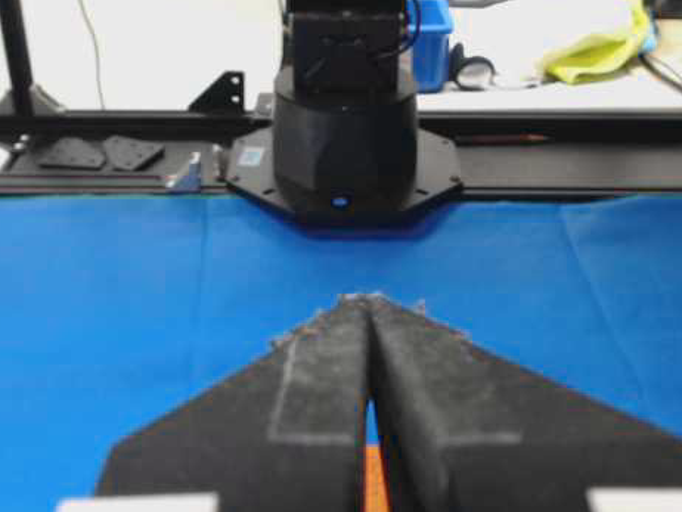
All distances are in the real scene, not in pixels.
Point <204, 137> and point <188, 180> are 0.10m apart.
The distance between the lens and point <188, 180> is 0.71m.
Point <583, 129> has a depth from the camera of 0.78m.
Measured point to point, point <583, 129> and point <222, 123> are 0.29m apart.
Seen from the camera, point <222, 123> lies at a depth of 0.79m.
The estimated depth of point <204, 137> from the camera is 0.80m.
